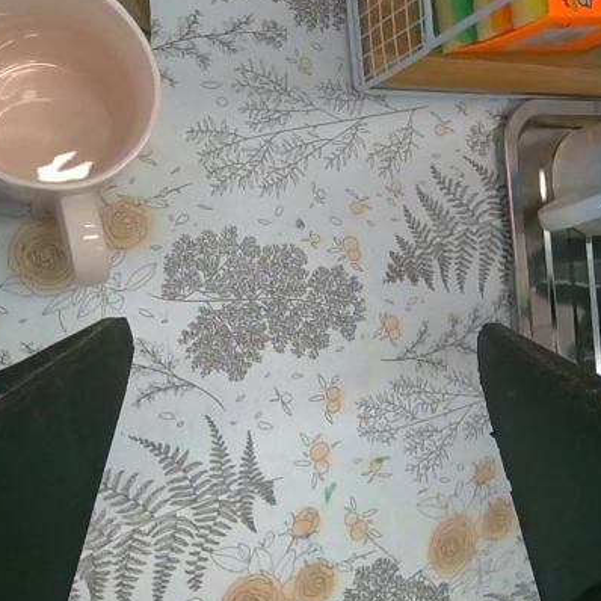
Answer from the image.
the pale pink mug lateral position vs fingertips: Left 14 cm
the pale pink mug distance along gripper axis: 18 cm
